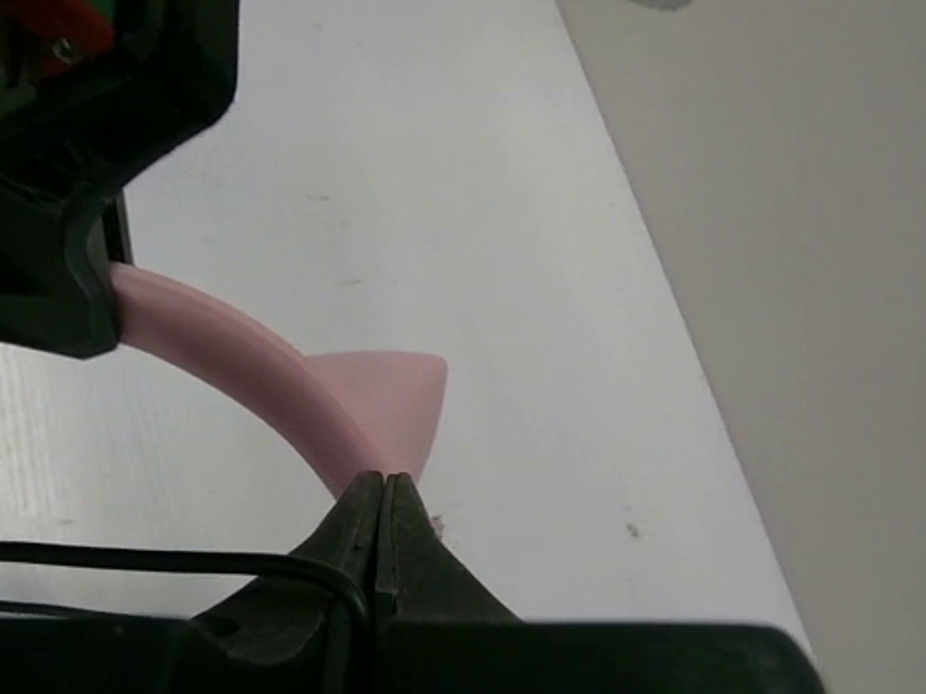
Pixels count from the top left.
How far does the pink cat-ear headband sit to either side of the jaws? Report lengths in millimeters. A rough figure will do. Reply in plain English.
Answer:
Maybe 8 millimetres left.
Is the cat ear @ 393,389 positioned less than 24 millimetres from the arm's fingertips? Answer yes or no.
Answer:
No
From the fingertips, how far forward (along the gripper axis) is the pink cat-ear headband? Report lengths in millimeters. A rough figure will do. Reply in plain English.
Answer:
28 millimetres ahead.
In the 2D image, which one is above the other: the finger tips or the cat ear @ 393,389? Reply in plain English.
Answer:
In the 2D image, the cat ear @ 393,389 is above the finger tips.
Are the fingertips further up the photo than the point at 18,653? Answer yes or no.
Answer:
Yes.
